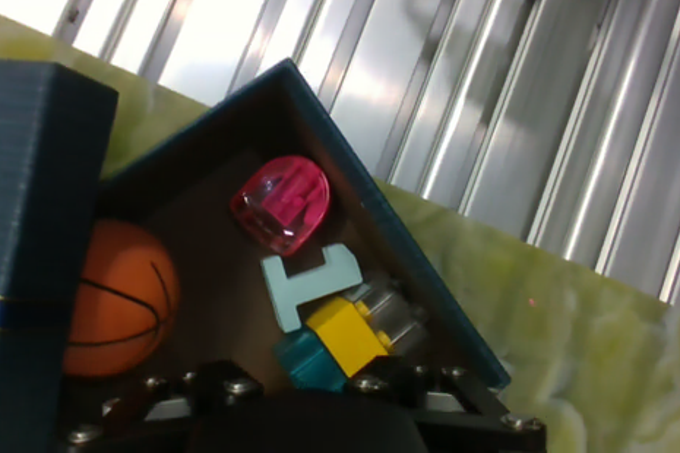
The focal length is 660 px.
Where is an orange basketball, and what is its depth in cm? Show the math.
Pixel: (127, 291)
Opposite edges: (109, 374), (144, 231)
Size in pixels = √((144 − 109)² + (374 − 231)²) = 147 px
Real size ≈ 5.3 cm
Distance from the camera = focal length × real size / size in pixels = 660 × 5.3 / 147 = 23.8 cm
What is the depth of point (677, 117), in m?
0.347
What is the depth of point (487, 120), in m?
0.329
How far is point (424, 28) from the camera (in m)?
0.327
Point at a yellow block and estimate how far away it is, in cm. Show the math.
Pixel: (335, 322)
Opposite edges: (329, 350), (366, 321)
Size in pixels = √((366 − 329)² + (350 − 321)²) = 47 px
Real size ≈ 1.9 cm
Distance from the camera = focal length × real size / size in pixels = 660 × 1.9 / 47 = 26.7 cm
